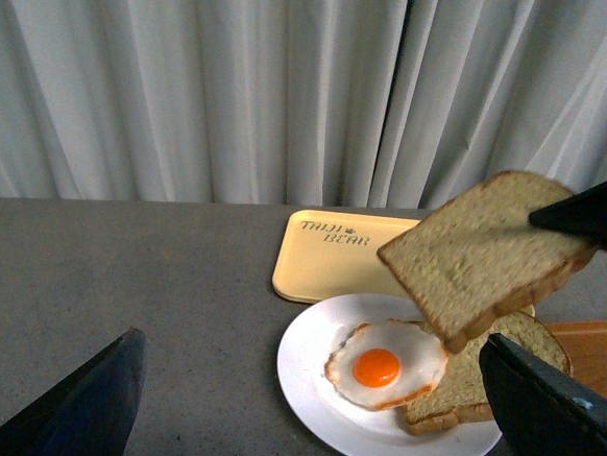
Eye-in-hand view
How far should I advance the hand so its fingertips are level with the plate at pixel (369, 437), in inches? 5.5
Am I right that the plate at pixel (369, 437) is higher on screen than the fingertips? no
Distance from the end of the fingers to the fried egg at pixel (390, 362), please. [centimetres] 29.9
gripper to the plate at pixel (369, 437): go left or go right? right
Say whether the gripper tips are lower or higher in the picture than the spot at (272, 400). higher
